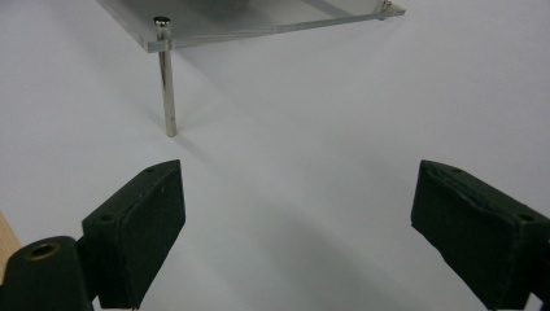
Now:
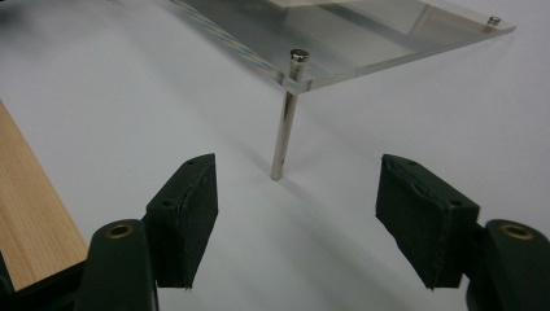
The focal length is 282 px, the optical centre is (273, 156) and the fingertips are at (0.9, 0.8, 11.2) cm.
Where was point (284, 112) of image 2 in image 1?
[162, 72]
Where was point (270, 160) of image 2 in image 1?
[163, 117]
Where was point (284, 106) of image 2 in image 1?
[161, 67]
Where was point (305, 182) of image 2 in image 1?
[200, 140]
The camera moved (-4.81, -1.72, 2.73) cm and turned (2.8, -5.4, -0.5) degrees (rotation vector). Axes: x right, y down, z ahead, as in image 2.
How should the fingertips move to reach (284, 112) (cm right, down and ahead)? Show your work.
Same point in image 1: (162, 72)
Lens distortion: small
With the camera's turn undone = (162, 72) rotated by (-2.8, 5.4, 0.5) degrees = (194, 88)
Disparity in x = 194 - 284 = -90 px
Pixels from centre = 194 - 273 = -79 px
Depth = (focal length · move right - pixels from centre · move ahead) / disparity = (282 · (-4.81) - (-79) · 2.73) / (-90) = (-1356.42 - (-215.67)) / (-90) = -1140.75 / (-90) = 12.7 cm
Right of the camera = (x - centre x) · depth / focal length = (284 - 273) · 12.7 / 282 = 0.5 cm
Down from the camera = (y - centre y) · depth / focal length = (112 - 156) · 12.7 / 282 = -2.0 cm
Offset = (right, down, depth) - fingertips = (0.5, -2.0, 12.7) - (0.9, 0.8, 11.2) = (-0.4, -2.8, 1.5) cm
Would the fingertips close on that exact spot? no
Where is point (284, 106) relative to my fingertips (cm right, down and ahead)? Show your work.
Same point in image 1: (161, 67)
Lens distortion: small
With the camera's turn undone = (161, 67) rotated by (-2.8, 5.4, 0.5) degrees = (193, 84)
Disparity in x = 193 - 284 = -91 px
Pixels from centre = 193 - 273 = -80 px
Depth = (focal length · move right - pixels from centre · move ahead) / disparity = (282 · (-4.81) - (-80) · 2.73) / (-91) = (-1356.42 - (-218.4)) / (-91) = -1138.02 / (-91) = 12.5 cm
Right of the camera = (x - centre x) · depth / focal length = (284 - 273) · 12.5 / 282 = 0.5 cm
Down from the camera = (y - centre y) · depth / focal length = (106 - 156) · 12.5 / 282 = -2.2 cm
Offset = (right, down, depth) - fingertips = (0.5, -2.2, 12.5) - (0.9, 0.8, 11.2) = (-0.4, -3.0, 1.3) cm
Would the fingertips close on that exact spot? no
